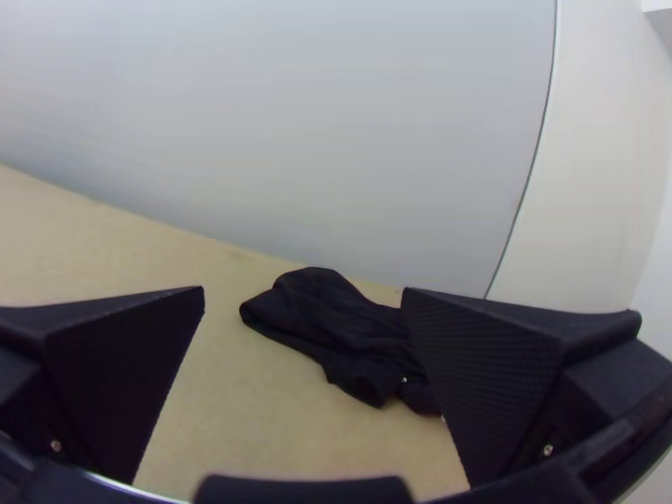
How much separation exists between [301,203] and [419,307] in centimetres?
52.6

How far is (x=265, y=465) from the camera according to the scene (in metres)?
0.184

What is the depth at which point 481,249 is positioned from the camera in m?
0.711

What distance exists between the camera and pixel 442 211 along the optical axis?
25.96 inches

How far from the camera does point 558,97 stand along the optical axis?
0.601 meters

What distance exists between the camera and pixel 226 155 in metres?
0.550

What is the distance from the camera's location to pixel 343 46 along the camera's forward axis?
1.681 feet

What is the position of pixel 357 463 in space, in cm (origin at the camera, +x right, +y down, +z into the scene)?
(2.1, 16.5, 21.0)

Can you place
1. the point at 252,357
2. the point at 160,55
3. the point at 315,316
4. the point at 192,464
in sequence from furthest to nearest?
the point at 160,55 > the point at 315,316 > the point at 252,357 > the point at 192,464

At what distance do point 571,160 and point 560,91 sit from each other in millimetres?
184

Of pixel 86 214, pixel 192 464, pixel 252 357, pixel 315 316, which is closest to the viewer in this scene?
pixel 192 464

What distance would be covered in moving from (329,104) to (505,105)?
1.344ft

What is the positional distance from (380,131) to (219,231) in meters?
0.368

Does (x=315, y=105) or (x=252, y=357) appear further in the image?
(x=315, y=105)

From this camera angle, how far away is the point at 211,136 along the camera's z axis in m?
0.533

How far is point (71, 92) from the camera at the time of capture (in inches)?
17.28

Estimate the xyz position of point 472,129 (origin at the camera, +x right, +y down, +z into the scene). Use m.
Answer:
(0.299, -0.252, 0.607)

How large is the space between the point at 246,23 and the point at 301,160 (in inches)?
11.39

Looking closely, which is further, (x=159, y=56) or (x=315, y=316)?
(x=159, y=56)

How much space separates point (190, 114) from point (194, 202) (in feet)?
0.557

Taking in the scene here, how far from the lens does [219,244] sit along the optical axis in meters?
0.524

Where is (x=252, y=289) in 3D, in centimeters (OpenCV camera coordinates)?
(-11.0, 5.2, 41.8)
